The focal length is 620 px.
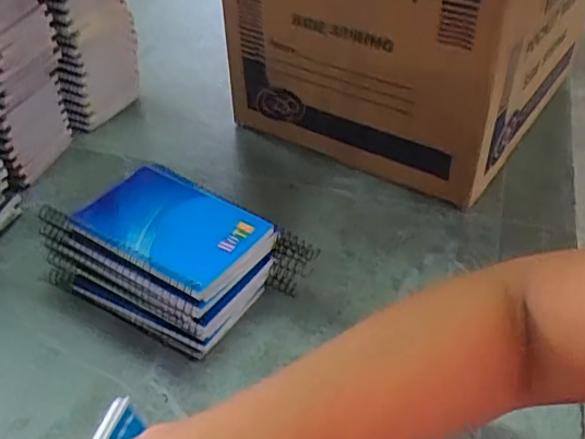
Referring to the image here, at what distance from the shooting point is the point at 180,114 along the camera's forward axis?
678 millimetres

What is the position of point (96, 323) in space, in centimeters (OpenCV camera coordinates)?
(-15.0, 8.0, 47.2)

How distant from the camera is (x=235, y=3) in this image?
0.59 m

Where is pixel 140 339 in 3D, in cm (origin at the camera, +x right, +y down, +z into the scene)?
(-11.4, 8.9, 46.1)

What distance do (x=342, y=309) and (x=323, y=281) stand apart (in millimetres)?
29

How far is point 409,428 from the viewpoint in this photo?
0.924 ft

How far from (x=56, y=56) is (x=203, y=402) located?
15.60 inches

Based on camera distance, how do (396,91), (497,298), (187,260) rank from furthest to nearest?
1. (396,91)
2. (187,260)
3. (497,298)

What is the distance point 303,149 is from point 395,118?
115mm

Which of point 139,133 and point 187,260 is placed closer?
point 187,260

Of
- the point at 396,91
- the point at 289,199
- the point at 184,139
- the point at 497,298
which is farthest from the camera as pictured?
the point at 184,139

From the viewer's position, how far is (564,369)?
28.2 centimetres

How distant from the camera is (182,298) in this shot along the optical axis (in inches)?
15.89

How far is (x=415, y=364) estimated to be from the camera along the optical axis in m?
0.27

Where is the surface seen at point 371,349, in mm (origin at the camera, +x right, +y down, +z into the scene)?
(35, 57, 270)

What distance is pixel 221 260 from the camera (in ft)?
1.37

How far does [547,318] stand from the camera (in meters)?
0.28

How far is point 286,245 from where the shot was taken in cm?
45.2

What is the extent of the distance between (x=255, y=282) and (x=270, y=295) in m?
0.04

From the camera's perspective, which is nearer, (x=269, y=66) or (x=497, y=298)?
(x=497, y=298)

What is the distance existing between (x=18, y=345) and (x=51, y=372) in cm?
4.1

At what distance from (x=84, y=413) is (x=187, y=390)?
69 millimetres

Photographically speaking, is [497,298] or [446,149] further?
[446,149]
